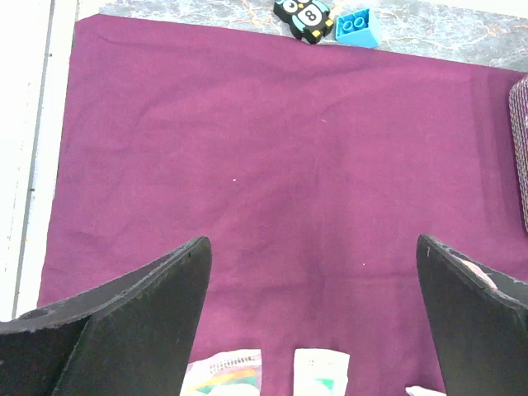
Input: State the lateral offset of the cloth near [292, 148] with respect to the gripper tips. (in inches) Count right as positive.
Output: -1.0
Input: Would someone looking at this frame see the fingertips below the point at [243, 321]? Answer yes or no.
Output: no
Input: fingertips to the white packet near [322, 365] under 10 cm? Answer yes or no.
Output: no
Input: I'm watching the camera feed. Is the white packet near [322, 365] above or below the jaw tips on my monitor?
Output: below
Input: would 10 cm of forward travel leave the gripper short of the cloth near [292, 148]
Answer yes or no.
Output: yes
